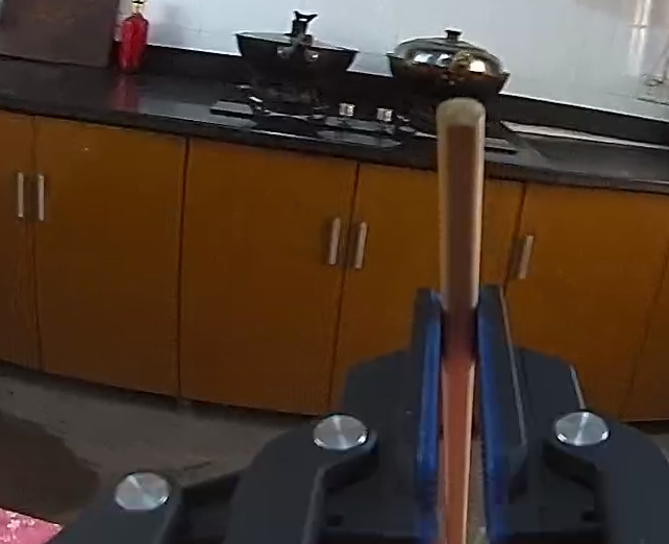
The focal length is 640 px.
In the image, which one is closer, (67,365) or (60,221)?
(60,221)

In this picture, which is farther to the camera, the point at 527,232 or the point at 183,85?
the point at 183,85

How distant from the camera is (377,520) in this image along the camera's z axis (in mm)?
71

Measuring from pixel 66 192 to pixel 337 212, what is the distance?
627 mm

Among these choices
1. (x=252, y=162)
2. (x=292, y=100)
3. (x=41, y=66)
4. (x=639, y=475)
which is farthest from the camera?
(x=41, y=66)

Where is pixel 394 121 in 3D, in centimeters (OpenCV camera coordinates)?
(14.2, -36.1, 150.8)

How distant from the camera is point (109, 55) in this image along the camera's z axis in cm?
173.6

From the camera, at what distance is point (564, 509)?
0.07 meters

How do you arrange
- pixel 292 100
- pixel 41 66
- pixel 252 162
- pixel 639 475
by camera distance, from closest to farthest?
1. pixel 639 475
2. pixel 252 162
3. pixel 292 100
4. pixel 41 66

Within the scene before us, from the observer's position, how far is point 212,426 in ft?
5.17

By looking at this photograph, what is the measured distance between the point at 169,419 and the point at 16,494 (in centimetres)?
46.9

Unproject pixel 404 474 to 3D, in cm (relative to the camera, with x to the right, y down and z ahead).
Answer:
(0.8, 2.5, 7.7)

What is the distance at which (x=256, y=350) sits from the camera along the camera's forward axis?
1.51 m

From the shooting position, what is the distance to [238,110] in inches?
56.62

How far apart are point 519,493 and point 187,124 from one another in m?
1.34

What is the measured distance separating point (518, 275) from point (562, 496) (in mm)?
1423

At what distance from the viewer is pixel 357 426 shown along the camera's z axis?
0.08 m

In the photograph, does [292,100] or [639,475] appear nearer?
[639,475]

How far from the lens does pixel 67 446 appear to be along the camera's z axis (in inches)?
55.08

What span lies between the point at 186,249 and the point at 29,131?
17.86 inches

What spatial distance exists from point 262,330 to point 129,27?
0.94 meters

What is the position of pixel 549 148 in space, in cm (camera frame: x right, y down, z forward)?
(55.6, -31.5, 157.3)

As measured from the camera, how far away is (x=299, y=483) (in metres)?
0.07
